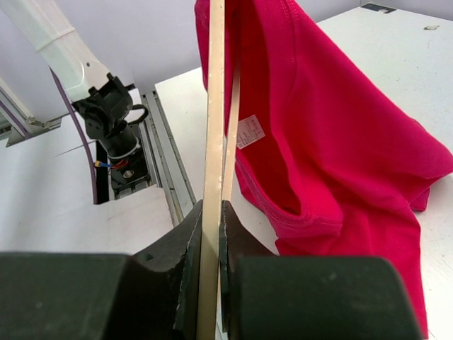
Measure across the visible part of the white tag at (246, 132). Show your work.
Actual size: about 2.2 cm
Edge pixels: (241, 120), (252, 143)
Apparent size = sqrt((252 - 241)^2 + (143 - 120)^2) = 25 px
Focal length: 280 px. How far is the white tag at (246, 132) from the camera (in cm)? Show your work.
Depth = focal length * actual size / apparent size = 280 * 2.2 / 25 = 24.6 cm
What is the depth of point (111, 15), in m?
0.674
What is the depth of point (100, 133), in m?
0.477
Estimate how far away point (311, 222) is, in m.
0.253
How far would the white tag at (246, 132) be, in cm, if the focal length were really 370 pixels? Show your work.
Depth = focal length * actual size / apparent size = 370 * 2.2 / 25 = 32.6 cm
